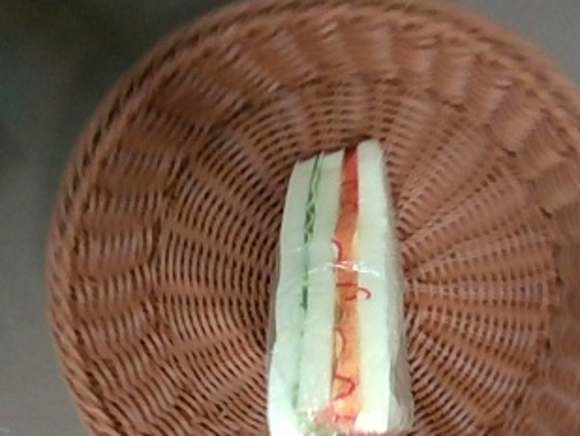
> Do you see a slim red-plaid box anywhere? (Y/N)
N
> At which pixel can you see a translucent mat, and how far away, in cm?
not in the image
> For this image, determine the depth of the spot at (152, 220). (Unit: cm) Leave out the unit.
39.6
